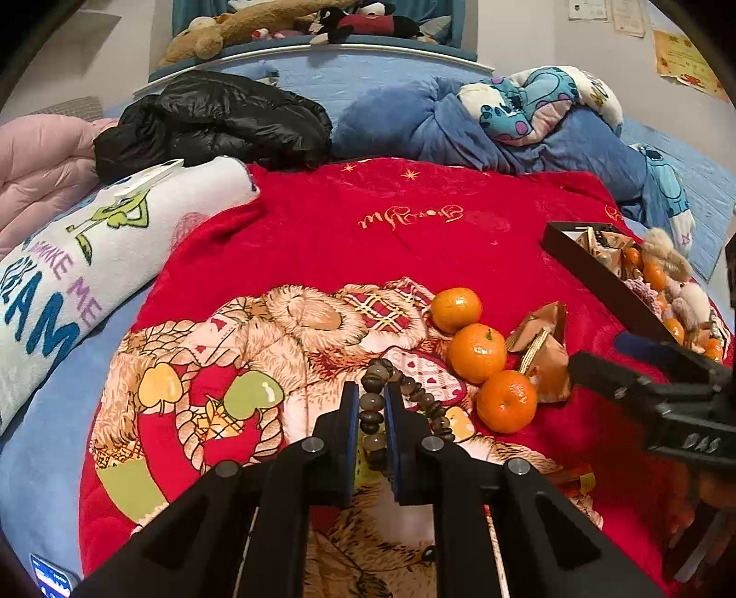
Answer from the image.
Operator: camera-to-spot at (352, 169) minus camera-to-spot at (522, 408)?
Robot: 380 millimetres
Operator: camera-to-spot at (447, 94) minus camera-to-spot at (590, 383)?
Robot: 465 millimetres
Operator: camera-to-spot at (384, 128) minus camera-to-spot at (250, 274)?
Robot: 318 millimetres
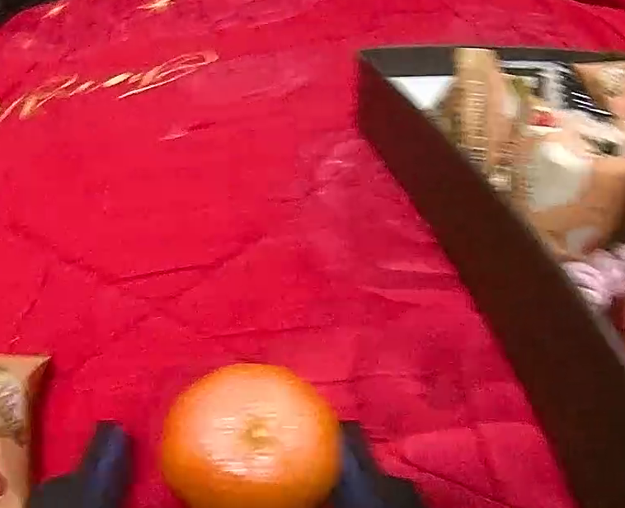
Operator: camera-to-spot at (622, 39) minus camera-to-spot at (250, 477)?
Robot: 249 millimetres
